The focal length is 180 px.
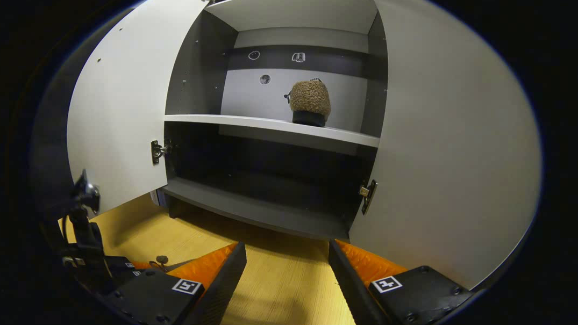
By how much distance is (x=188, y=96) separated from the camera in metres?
0.398

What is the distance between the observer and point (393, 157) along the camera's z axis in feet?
0.621

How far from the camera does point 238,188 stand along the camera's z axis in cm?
41.8

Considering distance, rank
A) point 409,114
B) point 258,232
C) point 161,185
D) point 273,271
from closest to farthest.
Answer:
point 409,114 → point 273,271 → point 161,185 → point 258,232

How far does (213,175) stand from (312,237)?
0.351 meters

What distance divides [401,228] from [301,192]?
1.056ft

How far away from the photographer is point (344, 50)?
43.8 cm

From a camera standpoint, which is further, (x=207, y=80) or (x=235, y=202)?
(x=207, y=80)

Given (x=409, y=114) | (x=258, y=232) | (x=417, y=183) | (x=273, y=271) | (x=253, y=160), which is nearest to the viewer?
(x=417, y=183)

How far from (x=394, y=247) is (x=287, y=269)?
0.853ft

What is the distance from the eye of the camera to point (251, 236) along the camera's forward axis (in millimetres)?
401

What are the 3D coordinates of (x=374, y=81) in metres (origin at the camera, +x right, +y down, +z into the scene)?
(0.226, -0.245, 0.367)

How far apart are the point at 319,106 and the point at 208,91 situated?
41.8cm

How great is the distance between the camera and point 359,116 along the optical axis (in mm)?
485

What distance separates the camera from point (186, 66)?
13.32 inches

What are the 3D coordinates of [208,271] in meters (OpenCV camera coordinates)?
(-0.052, 0.079, 0.080)

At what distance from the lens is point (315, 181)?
0.541 m

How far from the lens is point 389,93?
21.1 cm

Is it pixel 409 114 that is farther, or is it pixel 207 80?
pixel 207 80

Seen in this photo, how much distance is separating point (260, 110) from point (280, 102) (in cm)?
7.5

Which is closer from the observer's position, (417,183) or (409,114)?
(417,183)

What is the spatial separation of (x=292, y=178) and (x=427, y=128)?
1.467ft

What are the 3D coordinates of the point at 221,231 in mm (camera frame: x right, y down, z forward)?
(-181, 208, 400)
